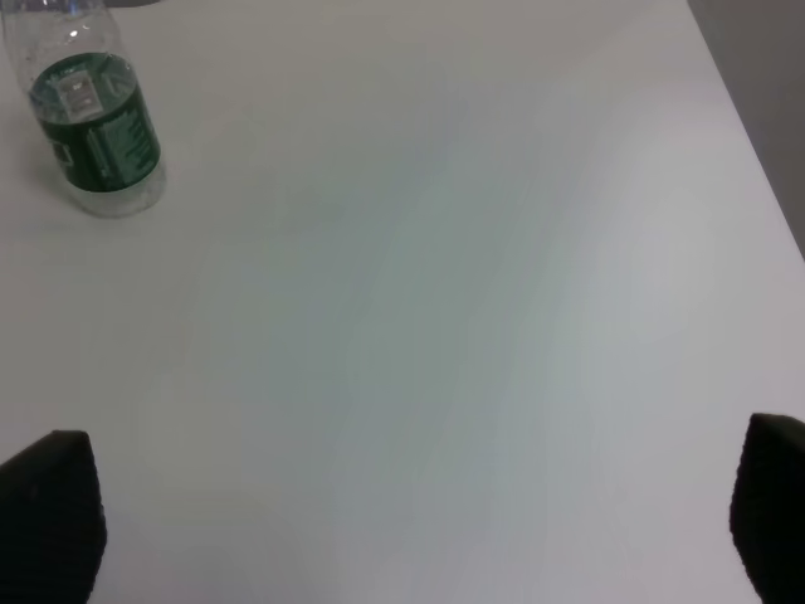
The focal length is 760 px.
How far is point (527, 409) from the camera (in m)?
0.388
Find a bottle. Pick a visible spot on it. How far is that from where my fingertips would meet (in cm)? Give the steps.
Where the fingertips would meet: pixel (421, 493), depth: about 12.0 cm
Bottle: pixel (94, 121), depth: about 38.1 cm
Forward = object depth - fingertip depth = 38.1 - 12.0 = 26.1 cm
Right of the fingertips: about -15.5 cm
Down from the fingertips: about -11.9 cm
Distance = sqrt(forward^2 + right^2 + down^2) = sqrt(26.1^2 + (-15.5)^2 + (-11.9)^2) = 32.6 cm
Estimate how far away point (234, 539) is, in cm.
33.6
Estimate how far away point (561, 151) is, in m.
0.515
